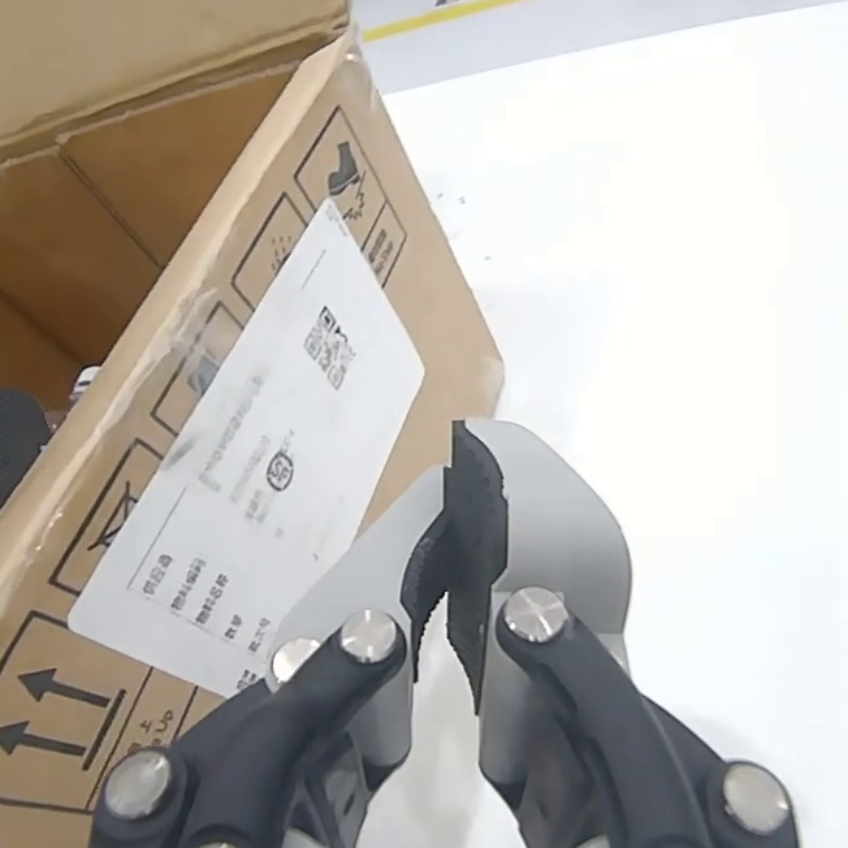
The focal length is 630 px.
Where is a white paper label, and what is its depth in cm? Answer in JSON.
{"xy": [262, 488], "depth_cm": 16.4}
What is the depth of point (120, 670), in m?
0.133
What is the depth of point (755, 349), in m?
0.261
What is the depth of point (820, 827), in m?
0.172
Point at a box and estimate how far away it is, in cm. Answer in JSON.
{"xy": [106, 182], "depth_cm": 25.8}
